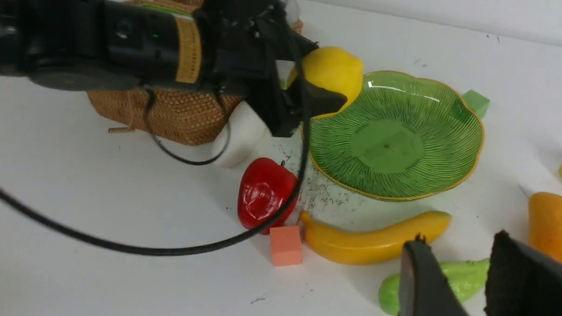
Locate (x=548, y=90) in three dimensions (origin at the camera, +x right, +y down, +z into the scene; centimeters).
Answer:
(42.2, -10.7, 66.6)

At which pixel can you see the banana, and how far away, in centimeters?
(372,239), 49.1 centimeters

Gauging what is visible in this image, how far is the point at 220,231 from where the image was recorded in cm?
55.5

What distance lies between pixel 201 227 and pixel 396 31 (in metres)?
0.529

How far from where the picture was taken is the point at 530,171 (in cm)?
56.9

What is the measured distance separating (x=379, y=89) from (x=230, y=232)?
323mm

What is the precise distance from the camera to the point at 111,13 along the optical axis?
11.45 inches

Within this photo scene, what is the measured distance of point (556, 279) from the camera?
0.281 ft

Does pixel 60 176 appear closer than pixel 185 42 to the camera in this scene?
No

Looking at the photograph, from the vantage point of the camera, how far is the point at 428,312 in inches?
3.09

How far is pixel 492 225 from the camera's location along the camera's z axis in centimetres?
52.1

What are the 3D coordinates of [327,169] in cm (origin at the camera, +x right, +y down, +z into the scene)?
(6.4, 1.6, 58.7)

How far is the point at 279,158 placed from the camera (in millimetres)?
631

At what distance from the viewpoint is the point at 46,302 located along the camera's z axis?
51.7cm

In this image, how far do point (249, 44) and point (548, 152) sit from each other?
0.473 metres

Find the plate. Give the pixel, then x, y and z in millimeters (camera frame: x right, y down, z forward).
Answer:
[396,147], at (169, -16, 620)

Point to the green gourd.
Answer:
(457,280)

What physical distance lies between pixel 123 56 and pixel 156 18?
0.039 m

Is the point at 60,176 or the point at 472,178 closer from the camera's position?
the point at 472,178

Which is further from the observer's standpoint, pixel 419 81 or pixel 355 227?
pixel 419 81
